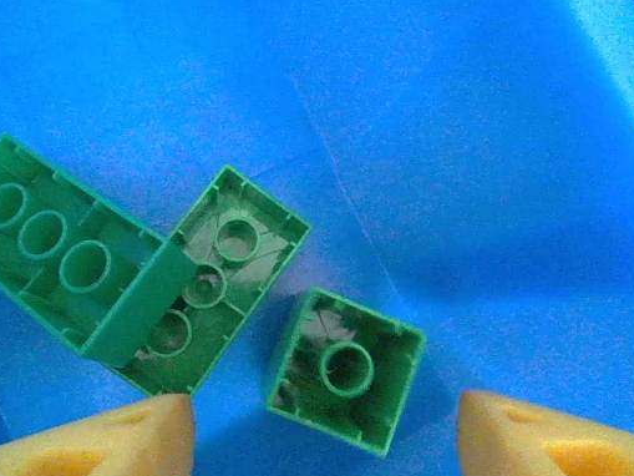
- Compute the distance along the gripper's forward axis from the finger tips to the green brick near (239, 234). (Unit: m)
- 0.061 meters.
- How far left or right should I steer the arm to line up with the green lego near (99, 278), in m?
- Probably 0.057 meters left.
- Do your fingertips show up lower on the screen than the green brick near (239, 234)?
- Yes.
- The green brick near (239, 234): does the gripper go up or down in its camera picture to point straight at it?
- Up, in its own frame.
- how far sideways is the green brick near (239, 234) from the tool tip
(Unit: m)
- Roughly 0.024 meters left.
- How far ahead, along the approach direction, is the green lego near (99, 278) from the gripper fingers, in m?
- I'd say 0.037 meters.
